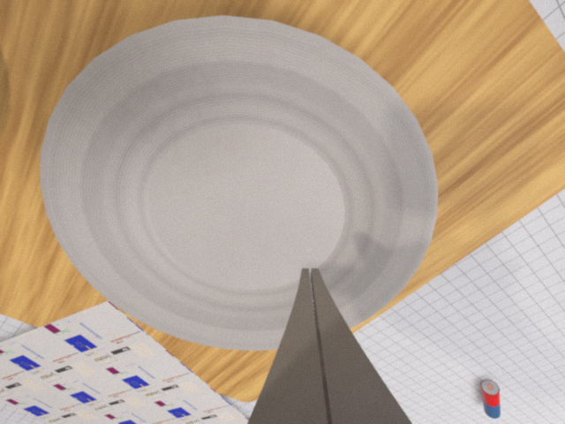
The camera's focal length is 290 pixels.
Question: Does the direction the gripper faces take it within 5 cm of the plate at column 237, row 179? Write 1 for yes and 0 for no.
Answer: 1

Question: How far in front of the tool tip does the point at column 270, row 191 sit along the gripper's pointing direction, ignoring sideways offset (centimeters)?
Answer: 6.7

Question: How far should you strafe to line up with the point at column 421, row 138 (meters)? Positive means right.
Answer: 0.051

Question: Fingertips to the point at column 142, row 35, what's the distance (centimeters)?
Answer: 10.5

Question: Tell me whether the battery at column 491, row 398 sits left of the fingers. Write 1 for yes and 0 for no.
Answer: 0

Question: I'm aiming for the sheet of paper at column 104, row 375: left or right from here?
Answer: left

